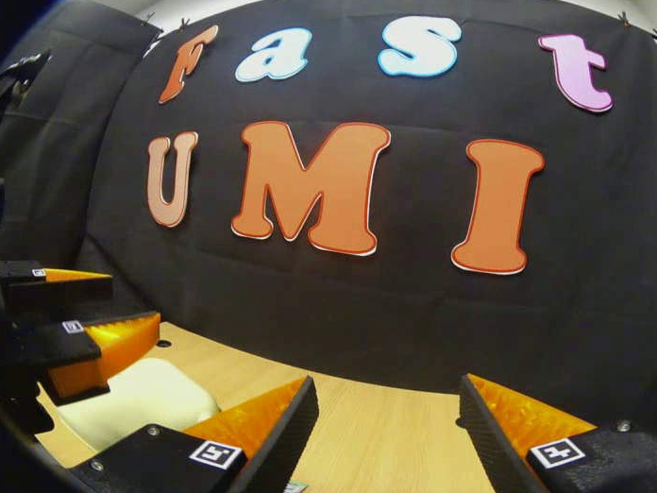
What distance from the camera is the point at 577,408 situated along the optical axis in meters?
0.466

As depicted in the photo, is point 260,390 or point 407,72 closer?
point 407,72

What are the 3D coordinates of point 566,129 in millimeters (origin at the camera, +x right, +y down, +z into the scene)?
(468, -278, 428)

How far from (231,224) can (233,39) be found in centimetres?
65.8

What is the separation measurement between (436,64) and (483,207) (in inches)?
14.48

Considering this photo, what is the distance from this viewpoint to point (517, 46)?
0.430m

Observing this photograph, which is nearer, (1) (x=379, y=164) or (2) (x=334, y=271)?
(1) (x=379, y=164)

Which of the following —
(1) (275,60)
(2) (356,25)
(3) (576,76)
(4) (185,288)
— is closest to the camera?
(3) (576,76)

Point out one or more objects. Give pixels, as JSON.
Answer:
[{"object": "cream shell", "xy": [132, 399]}]

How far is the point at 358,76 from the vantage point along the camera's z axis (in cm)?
56.9

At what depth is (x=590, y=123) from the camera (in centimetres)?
40.3

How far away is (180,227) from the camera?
78.4cm

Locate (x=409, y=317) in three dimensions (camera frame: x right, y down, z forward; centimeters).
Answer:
(16.7, 17.2, 60.6)

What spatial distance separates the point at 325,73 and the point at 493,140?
0.413m

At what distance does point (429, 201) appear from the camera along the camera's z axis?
21.68 inches

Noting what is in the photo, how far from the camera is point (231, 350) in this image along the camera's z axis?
79.7cm

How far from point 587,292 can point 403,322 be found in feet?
1.369

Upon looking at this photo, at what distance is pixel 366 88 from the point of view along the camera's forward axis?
0.565 meters
